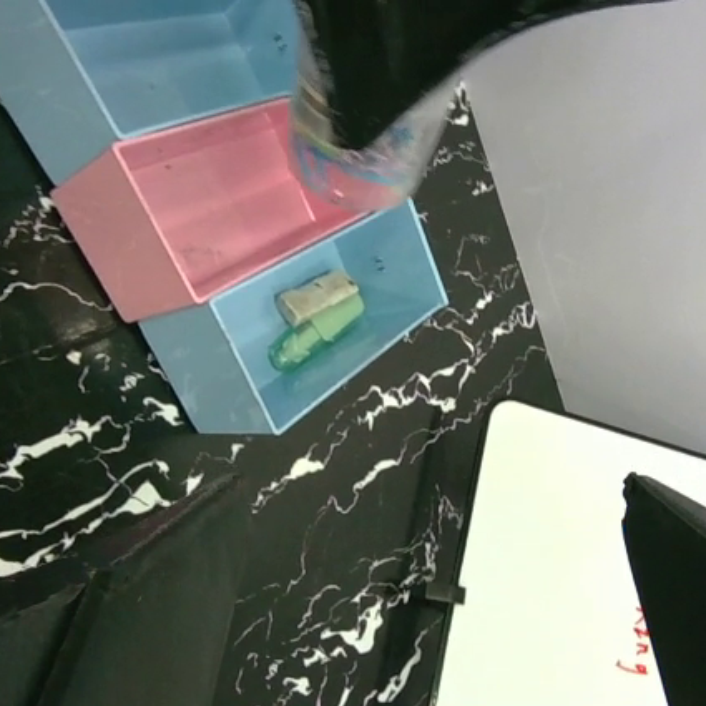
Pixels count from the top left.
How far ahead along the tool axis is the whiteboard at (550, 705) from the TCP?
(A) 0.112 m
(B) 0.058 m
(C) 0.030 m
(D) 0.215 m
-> B
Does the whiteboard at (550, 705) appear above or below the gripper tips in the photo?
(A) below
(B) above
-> A
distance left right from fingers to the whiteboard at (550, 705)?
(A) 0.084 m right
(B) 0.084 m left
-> A
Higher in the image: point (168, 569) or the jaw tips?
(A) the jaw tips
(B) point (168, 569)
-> A
